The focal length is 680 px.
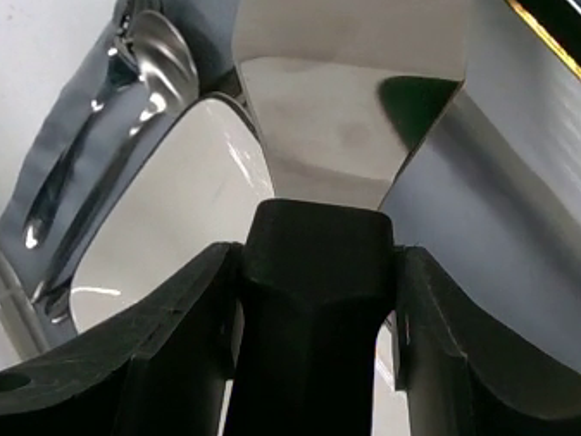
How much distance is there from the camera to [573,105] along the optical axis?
20.2 cm

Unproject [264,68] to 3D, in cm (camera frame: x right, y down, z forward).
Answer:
(-0.6, -3.6, 16.2)

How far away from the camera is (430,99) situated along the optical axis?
156 mm

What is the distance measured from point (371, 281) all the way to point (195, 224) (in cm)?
17.8

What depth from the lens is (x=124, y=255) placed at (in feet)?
1.050

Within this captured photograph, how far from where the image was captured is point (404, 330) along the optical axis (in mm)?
123

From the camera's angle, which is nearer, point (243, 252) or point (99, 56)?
point (243, 252)

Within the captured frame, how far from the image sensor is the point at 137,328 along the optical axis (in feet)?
0.328

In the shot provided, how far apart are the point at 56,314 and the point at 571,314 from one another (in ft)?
0.956

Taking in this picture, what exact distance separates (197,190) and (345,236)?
165 mm

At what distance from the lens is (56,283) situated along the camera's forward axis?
394 mm

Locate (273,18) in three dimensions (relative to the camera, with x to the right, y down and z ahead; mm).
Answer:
(-4, -49, 163)

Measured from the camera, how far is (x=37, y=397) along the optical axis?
71 millimetres

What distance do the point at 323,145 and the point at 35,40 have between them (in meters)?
0.290

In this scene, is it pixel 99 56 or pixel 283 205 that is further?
pixel 99 56

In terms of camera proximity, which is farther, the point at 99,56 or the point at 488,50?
the point at 99,56

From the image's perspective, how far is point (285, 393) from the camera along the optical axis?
12.0cm

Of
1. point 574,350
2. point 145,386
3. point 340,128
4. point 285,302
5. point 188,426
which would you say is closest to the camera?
point 145,386

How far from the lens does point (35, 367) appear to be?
86mm

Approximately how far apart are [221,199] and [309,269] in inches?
6.32

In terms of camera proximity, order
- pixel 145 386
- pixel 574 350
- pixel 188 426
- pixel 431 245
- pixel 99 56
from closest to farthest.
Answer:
pixel 145 386 < pixel 188 426 < pixel 574 350 < pixel 431 245 < pixel 99 56

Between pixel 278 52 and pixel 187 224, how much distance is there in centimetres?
15.2

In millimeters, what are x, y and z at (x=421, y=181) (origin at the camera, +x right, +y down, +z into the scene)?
(45, -12, 228)
